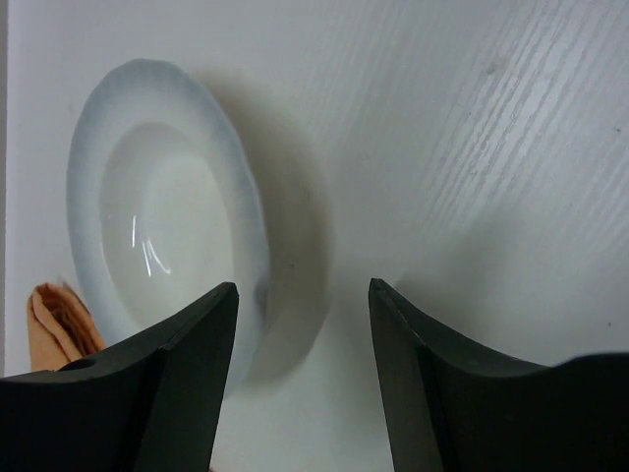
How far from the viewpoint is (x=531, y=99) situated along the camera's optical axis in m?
0.126

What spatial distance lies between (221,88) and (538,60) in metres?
0.151

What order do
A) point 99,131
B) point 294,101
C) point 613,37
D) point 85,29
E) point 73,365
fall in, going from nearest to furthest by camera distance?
point 73,365, point 613,37, point 294,101, point 99,131, point 85,29

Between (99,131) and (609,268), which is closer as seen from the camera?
(609,268)

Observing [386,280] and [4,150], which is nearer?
[386,280]

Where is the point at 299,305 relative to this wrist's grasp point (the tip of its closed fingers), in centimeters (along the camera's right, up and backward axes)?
(-0.4, -1.5, -4.9)

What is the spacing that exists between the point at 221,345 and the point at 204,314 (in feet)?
0.065

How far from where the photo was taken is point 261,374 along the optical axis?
0.221m

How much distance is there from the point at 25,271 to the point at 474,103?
0.495 meters

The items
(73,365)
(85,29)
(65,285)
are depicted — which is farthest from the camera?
(65,285)

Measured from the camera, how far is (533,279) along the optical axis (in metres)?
0.132

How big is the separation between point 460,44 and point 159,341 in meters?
0.135

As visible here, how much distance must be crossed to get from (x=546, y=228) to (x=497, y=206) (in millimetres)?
17

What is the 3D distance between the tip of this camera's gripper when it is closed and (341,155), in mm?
62

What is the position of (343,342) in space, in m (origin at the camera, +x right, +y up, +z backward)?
(0.013, -0.049, -0.184)

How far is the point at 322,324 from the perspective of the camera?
0.627 ft

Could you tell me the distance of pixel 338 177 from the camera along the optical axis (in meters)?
0.174

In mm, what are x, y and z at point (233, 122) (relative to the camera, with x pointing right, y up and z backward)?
(-44, 62, -207)

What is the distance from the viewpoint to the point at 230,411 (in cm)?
24.2

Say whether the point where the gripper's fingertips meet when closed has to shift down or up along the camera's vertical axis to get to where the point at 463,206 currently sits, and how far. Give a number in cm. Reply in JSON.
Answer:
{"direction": "up", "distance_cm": 3.1}

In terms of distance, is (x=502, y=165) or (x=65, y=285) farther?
(x=65, y=285)

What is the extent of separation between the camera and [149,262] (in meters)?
0.263

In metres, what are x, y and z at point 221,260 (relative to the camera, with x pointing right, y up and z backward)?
(-0.056, -0.012, -0.228)

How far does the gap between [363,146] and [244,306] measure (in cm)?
9.2

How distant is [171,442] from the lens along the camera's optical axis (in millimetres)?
82

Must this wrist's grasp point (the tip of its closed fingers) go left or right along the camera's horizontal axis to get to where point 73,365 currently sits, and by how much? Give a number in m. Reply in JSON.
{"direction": "left", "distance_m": 0.043}

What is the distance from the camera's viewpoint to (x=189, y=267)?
249mm
